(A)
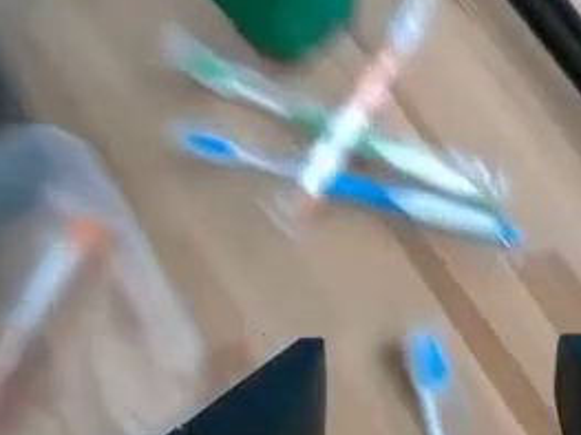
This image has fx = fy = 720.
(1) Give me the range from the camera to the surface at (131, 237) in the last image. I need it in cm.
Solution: 38.5 centimeters.
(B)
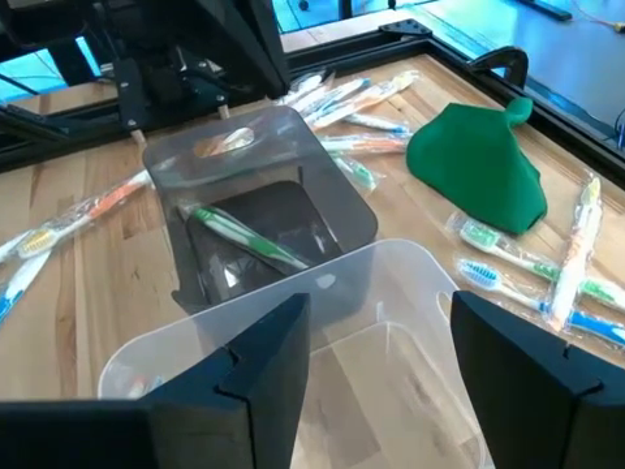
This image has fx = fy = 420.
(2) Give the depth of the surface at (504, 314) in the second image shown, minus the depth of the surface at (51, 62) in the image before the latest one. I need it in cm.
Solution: -33.6 centimeters.
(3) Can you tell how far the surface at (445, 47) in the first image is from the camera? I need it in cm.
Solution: 41.4 centimeters.
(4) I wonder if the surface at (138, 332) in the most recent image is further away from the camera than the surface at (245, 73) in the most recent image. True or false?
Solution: True.
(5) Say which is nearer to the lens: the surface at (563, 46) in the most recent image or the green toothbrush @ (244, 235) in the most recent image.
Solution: The green toothbrush @ (244, 235) in the most recent image.
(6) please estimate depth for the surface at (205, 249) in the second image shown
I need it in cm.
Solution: 38.1 centimeters.
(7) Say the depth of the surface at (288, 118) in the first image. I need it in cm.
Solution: 40.0 centimeters.
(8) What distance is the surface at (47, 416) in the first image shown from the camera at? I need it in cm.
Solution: 35.8 centimeters.
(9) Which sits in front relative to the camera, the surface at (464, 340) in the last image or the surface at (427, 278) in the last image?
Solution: The surface at (464, 340) in the last image.
